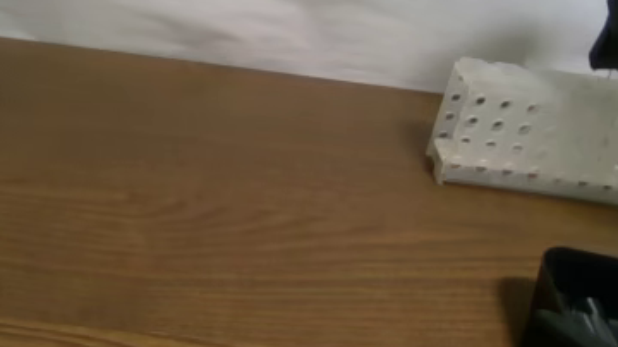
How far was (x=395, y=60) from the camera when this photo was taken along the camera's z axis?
64.2cm

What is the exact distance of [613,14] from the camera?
15.85 inches

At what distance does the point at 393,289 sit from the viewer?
37.8cm

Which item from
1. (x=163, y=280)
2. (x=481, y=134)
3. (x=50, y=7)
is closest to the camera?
(x=163, y=280)

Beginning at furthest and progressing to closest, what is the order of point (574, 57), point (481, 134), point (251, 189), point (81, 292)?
point (574, 57)
point (481, 134)
point (251, 189)
point (81, 292)

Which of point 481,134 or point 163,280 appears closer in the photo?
point 163,280

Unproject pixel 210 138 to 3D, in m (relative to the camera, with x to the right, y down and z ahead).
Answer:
(-0.090, -0.032, 0.495)

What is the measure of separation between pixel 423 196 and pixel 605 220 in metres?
0.153

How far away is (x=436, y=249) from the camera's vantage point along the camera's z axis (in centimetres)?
42.1

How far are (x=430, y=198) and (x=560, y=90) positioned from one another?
0.136 metres

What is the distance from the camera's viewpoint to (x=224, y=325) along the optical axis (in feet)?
1.065

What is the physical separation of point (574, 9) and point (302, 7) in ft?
0.948

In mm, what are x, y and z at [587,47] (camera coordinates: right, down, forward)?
(306, -141, 646)

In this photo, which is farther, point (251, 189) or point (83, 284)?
point (251, 189)

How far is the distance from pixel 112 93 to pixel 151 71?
7.0cm

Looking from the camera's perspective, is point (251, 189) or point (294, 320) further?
point (251, 189)

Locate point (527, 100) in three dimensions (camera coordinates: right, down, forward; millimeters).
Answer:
(171, -59, 460)

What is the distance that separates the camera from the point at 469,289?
0.392 metres

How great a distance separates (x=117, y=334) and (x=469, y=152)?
31.8 centimetres

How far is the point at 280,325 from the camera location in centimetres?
33.3

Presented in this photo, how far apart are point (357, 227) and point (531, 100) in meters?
0.174

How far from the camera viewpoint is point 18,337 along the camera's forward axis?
28.9cm

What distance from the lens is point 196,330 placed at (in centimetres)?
31.8
